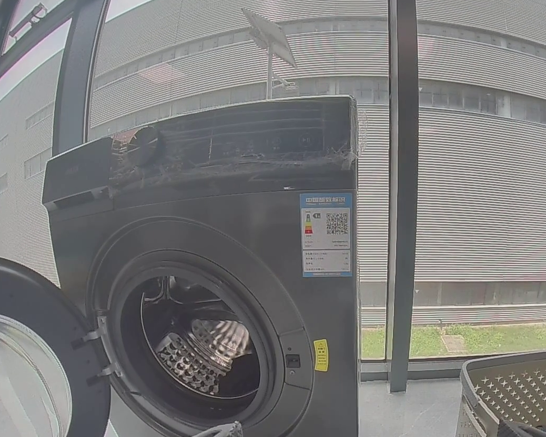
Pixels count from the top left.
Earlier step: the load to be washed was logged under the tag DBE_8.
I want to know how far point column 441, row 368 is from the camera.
0.831 m.
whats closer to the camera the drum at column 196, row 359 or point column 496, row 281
The drum at column 196, row 359.
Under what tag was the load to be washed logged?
DBE_8
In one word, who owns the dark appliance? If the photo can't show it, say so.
Unknown
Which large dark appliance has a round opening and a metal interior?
A washing machine
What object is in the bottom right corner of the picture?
A basket with holes
